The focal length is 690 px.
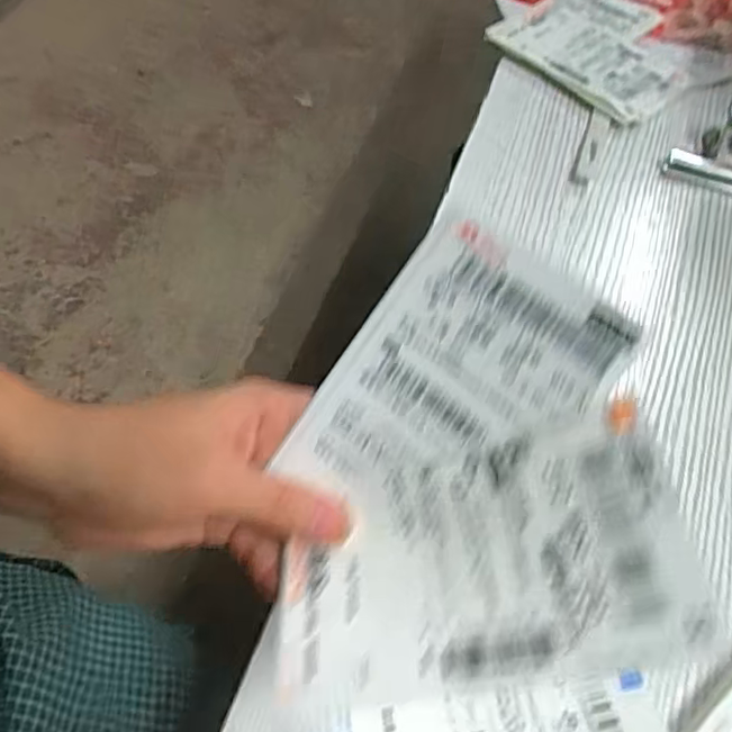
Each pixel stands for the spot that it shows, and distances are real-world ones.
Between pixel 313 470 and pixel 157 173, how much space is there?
120.3cm

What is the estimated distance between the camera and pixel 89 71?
1.54 m

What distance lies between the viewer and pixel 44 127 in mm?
1433

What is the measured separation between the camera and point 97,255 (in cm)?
125.5

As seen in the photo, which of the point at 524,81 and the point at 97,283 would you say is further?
the point at 97,283

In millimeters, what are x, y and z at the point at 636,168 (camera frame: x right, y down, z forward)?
(187, -137, 477)

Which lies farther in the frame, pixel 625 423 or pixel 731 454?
pixel 731 454

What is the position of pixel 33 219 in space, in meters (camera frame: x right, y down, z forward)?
(-0.665, -0.292, 1.338)

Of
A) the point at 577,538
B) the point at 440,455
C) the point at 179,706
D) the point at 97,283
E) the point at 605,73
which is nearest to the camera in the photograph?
the point at 577,538

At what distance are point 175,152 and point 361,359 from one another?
3.996ft

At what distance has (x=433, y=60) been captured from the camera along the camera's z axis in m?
1.61

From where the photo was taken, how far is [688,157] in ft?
1.54

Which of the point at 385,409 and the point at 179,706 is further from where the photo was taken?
the point at 179,706

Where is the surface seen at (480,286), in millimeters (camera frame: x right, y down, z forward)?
(40, -28, 239)

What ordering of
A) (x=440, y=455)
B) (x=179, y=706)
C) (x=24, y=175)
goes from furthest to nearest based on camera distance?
(x=24, y=175) > (x=179, y=706) > (x=440, y=455)

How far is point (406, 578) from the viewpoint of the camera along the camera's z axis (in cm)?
22.9

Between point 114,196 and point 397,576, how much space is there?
1273mm

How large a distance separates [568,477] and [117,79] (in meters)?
1.60

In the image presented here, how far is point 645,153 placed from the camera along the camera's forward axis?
1.590 feet

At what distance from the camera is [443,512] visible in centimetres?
23.3

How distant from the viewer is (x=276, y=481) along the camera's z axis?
245 mm

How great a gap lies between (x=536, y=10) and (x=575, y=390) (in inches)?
17.97

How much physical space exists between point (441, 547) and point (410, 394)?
5.4cm
